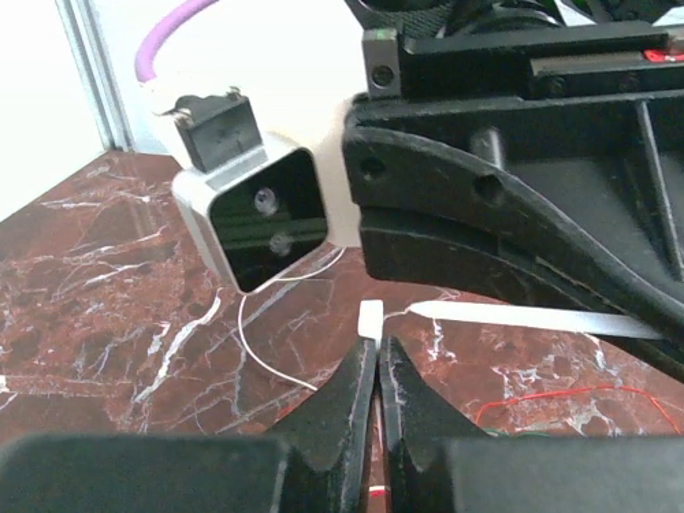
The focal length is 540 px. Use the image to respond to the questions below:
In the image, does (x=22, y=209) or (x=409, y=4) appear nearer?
(x=409, y=4)

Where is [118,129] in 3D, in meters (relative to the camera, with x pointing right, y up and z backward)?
(-0.300, 0.171, -0.749)

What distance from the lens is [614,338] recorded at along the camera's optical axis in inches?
4.50

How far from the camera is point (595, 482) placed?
3.1 cm

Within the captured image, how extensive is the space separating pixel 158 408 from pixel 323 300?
0.149 m

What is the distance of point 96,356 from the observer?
1.303 feet

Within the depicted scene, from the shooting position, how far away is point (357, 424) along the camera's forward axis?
0.085 meters

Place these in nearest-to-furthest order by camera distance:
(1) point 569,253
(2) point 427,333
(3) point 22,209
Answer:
(1) point 569,253, (2) point 427,333, (3) point 22,209

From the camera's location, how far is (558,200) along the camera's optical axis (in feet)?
0.422

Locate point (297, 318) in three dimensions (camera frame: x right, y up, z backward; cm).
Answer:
(-3.4, -4.8, -42.2)

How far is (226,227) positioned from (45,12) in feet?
2.064

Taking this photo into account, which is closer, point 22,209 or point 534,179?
point 534,179

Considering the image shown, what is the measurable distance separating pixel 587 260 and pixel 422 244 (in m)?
0.050

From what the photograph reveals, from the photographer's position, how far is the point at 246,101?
0.166 m

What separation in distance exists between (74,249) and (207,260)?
390mm

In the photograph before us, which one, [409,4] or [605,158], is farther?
[409,4]

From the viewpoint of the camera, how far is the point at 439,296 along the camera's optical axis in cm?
43.4

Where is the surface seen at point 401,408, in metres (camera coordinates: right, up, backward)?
(0.010, -0.026, -0.091)

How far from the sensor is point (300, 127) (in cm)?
17.4

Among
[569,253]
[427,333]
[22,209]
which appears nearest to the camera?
[569,253]

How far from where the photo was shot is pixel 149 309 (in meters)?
0.439

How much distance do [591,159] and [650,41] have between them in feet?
0.109

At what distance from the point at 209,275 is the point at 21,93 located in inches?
13.61
